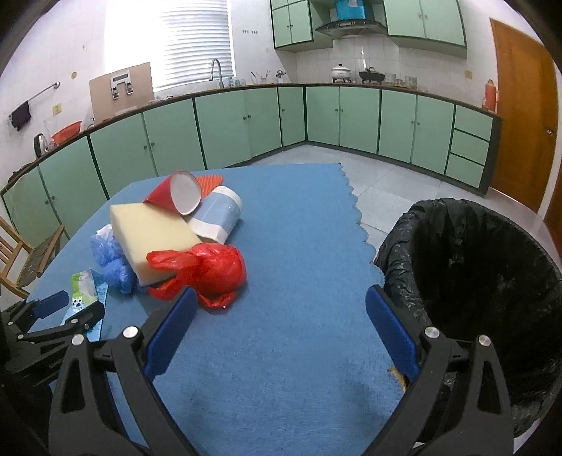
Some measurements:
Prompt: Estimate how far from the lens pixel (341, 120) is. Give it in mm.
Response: 1998 mm

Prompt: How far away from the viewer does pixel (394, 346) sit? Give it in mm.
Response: 71 mm

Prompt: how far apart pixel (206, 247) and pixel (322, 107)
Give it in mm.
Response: 2375 mm

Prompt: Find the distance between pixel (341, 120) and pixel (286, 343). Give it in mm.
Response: 2305 mm

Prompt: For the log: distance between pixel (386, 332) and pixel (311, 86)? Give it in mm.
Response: 2538 mm

